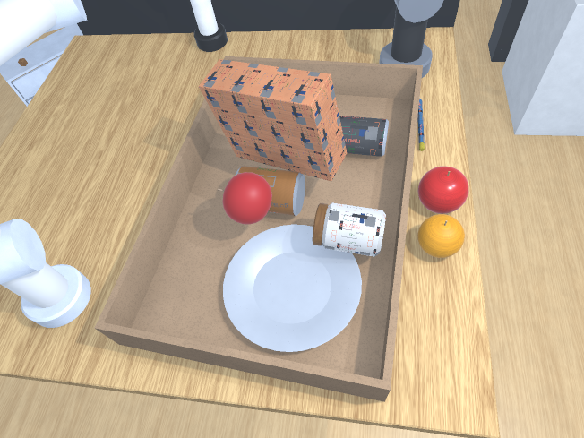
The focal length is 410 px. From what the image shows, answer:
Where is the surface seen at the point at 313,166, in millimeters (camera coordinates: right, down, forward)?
(33, -83, 649)

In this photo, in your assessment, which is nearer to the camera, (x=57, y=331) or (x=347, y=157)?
(x=57, y=331)

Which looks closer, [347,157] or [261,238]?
[261,238]

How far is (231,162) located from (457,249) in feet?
1.44

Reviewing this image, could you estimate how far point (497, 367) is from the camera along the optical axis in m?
1.40

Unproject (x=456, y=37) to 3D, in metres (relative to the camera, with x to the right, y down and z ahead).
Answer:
(0.948, -1.049, 2.435)

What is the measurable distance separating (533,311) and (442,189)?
114.0 centimetres

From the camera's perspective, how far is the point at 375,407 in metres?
0.54

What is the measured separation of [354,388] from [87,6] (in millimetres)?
1156

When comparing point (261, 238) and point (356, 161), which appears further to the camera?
point (356, 161)

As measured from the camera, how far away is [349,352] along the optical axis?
57.7 centimetres

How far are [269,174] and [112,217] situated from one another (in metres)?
0.32

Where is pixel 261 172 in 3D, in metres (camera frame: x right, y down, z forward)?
(-0.050, -0.077, 0.685)

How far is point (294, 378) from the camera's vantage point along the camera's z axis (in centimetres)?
54.2

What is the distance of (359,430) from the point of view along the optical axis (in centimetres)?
133.4

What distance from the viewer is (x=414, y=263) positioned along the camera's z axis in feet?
2.12

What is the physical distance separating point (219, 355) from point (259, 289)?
14.0cm

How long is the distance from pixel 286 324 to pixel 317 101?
0.32m

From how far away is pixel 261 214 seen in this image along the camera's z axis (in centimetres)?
61.9

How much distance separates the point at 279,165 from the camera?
696 mm

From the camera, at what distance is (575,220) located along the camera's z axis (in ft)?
5.54
